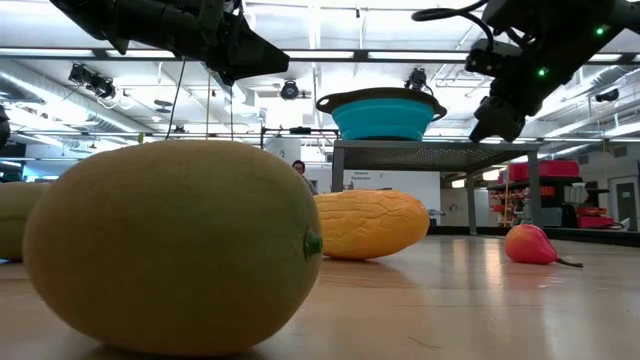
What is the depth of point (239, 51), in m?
0.395
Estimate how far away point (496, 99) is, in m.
0.378
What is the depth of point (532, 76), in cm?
38.4
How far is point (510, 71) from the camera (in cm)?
39.4
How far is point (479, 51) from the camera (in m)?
0.390
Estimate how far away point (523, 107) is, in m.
0.415
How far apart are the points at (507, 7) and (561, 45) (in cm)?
7.8
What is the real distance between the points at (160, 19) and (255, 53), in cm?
11.5
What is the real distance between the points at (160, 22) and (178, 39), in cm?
2.6
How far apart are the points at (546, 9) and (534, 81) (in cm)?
8.4
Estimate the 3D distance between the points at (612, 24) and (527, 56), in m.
0.075
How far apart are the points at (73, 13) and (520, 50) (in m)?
0.535
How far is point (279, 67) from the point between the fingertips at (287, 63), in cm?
1.6
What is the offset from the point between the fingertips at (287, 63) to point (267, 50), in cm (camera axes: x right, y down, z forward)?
-2.2, -0.6, -2.9
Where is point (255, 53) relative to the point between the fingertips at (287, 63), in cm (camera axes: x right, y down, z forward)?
-3.6, 0.0, -3.3
